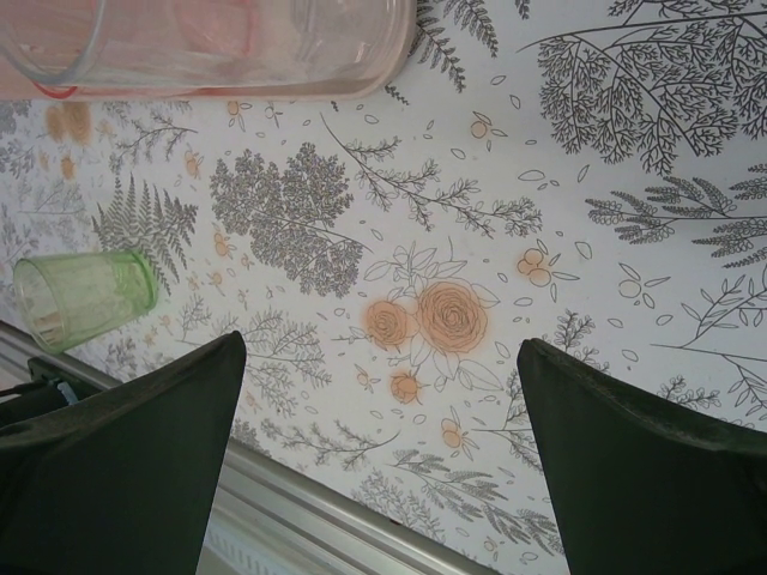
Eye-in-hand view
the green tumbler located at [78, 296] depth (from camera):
0.331 meters
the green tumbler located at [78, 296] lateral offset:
0.217 meters to the left
